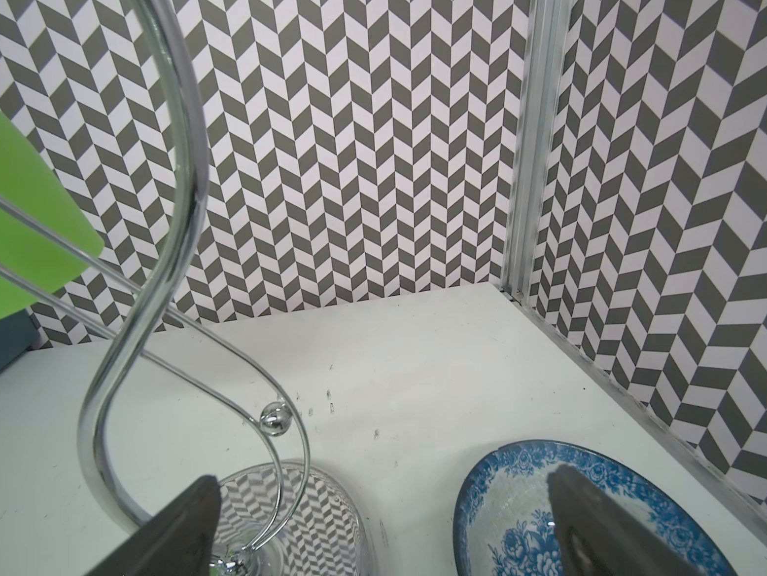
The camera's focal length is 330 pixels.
What's the sideways correction so the jaws line up with the blue-and-white floral plate located at x=507, y=496? Use centimeters. Lining my fingers up with the blue-and-white floral plate located at x=507, y=496 takes a sideways move of 9.4 centimetres to the right.
After a 6.3 centimetres push forward along its pointing axis, is the end effector still shy of the blue-and-white floral plate located at x=507, y=496? yes
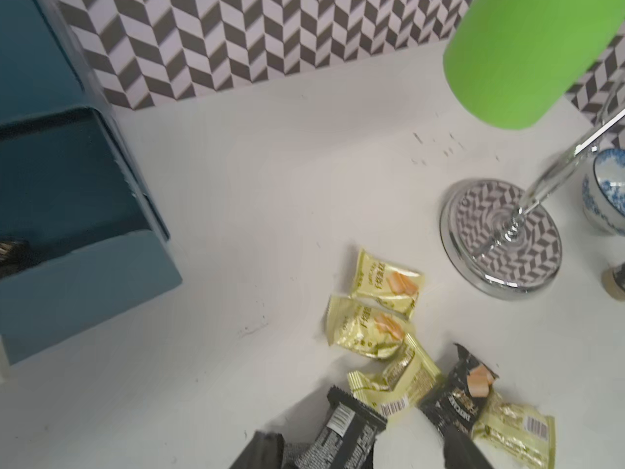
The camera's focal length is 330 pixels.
What's the sideways correction so the jaws line up with the black packet located at x=2, y=254? Use centimeters. Lining my fingers up with the black packet located at x=2, y=254 takes a sideways move of 26.6 centimetres to the left.
After a 9 centimetres push forward along its pointing axis, is the end effector still shy of the black packet located at x=2, y=254? yes
